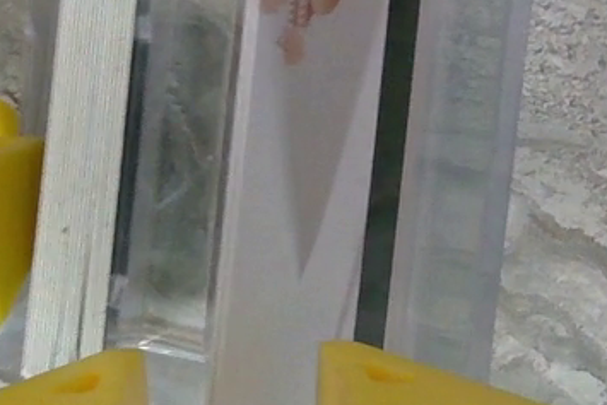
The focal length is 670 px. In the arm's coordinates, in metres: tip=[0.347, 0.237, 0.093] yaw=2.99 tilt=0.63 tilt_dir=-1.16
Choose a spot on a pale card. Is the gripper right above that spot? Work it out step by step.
Pale card: pixel (300, 140)
Where the gripper would land: (236, 373)
Error right in the picture ≈ 0.009 m
Error up in the picture ≈ 0.034 m
Picture right, in the arm's axes = (cos(yaw), sin(yaw)) = (cos(2.99), sin(2.99)) = (-0.989, 0.151)
Picture up, in the arm's axes = (-sin(yaw), cos(yaw)) = (-0.151, -0.989)
Move = error right · picture right + error up · picture up = 0.009 · (-0.989, 0.151) + 0.034 · (-0.151, -0.989) = (-0.014, -0.032) m
Goal = tip + move = (0.347, 0.237) + (-0.014, -0.032) = (0.333, 0.205) m
Distance to move = √((-0.014)² + (-0.032)²) = 0.035 m
Lined up (within 0.02 m)? 0.035 ≥ 0.02, so no
